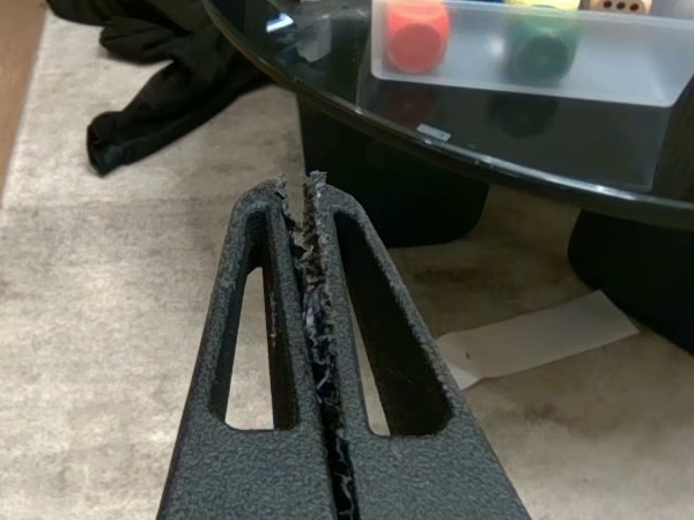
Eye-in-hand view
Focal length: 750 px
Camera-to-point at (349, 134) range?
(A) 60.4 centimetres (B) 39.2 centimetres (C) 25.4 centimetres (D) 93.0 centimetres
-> (D)
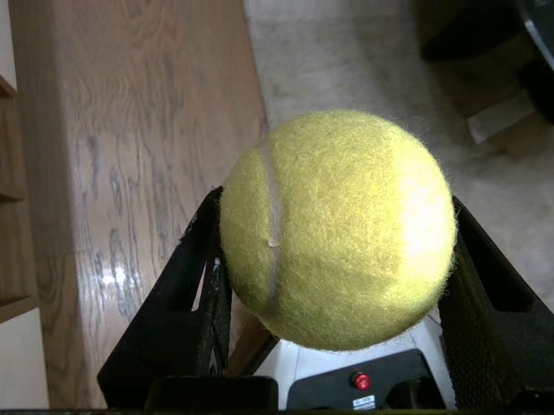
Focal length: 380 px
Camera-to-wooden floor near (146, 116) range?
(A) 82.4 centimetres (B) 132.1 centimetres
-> (A)
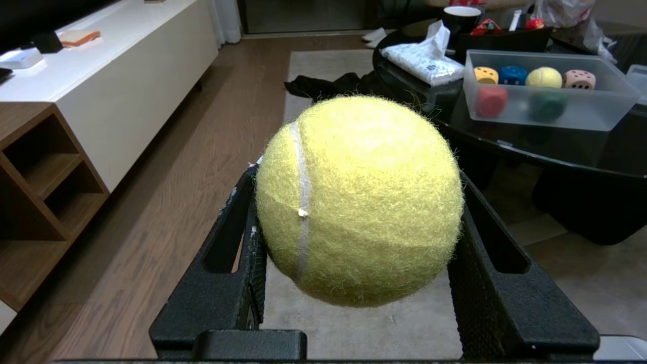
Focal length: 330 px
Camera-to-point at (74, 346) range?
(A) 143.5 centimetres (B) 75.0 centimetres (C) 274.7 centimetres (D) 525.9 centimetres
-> (B)
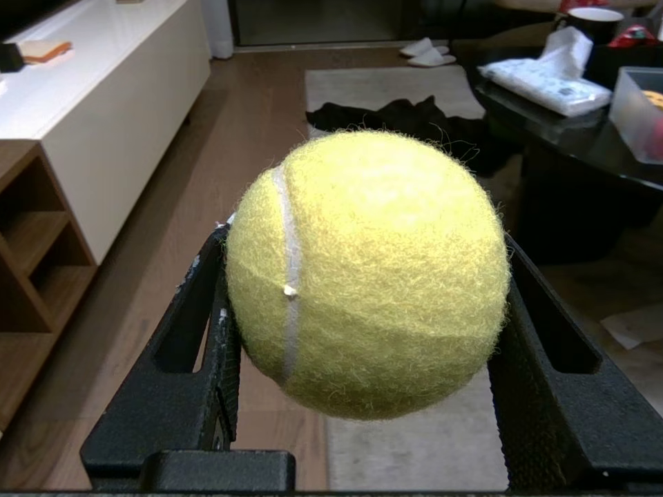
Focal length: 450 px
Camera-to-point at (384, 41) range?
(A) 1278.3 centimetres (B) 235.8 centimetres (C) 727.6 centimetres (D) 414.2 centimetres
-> (B)
